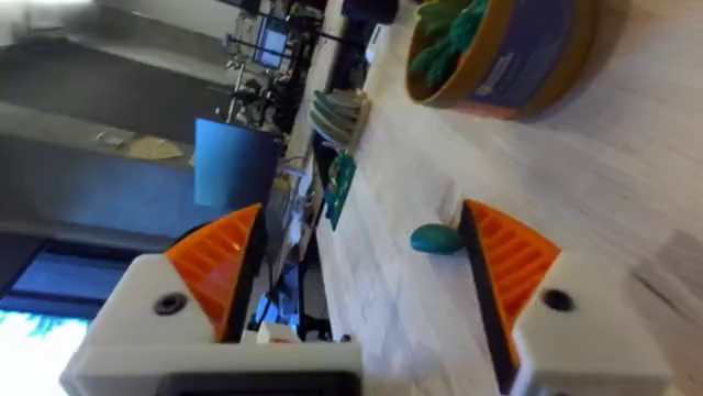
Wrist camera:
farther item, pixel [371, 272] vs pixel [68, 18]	pixel [68, 18]
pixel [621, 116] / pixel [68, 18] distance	228.9 in
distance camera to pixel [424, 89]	14.4 in
